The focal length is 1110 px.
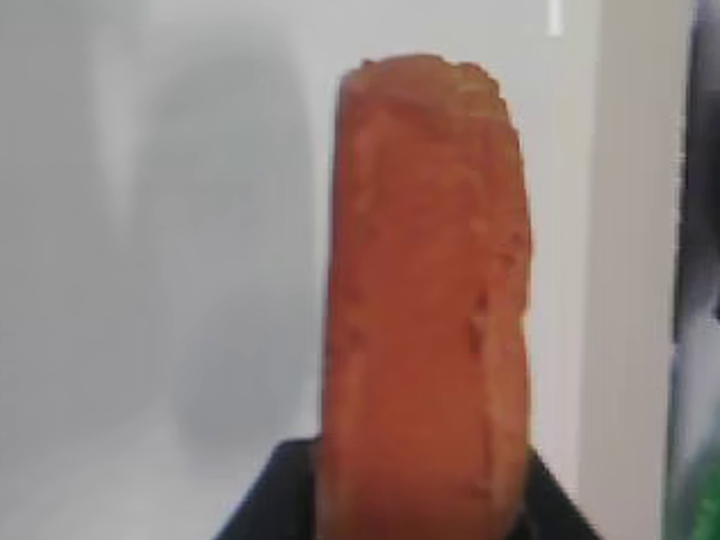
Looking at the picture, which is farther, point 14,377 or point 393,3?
point 393,3

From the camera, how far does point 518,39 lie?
0.273 metres

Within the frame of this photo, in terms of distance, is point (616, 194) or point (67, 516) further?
point (616, 194)

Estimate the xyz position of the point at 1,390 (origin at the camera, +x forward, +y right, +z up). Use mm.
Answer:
(223, -70, -24)

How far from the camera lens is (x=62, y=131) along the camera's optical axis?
0.729 feet

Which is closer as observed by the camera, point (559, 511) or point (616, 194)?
point (559, 511)

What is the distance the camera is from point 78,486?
0.233 meters

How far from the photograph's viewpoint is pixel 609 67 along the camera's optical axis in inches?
11.42

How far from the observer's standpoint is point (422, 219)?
0.307 feet

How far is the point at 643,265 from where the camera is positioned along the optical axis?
0.964 feet

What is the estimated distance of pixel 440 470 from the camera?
0.298 feet

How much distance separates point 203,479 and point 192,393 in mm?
20

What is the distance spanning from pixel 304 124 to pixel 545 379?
0.101 m

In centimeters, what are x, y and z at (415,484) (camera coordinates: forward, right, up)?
(9.1, 0.5, -1.7)

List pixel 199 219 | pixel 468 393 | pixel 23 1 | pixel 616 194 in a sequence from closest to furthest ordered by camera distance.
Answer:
pixel 468 393 → pixel 23 1 → pixel 199 219 → pixel 616 194

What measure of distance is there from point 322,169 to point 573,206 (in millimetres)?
78

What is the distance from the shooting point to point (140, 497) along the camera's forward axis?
9.44 inches

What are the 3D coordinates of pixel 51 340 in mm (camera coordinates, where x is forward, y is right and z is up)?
(226, -62, -14)

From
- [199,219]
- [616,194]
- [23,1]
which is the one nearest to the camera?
[23,1]

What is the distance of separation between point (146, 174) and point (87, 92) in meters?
0.020

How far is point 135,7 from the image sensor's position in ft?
0.742
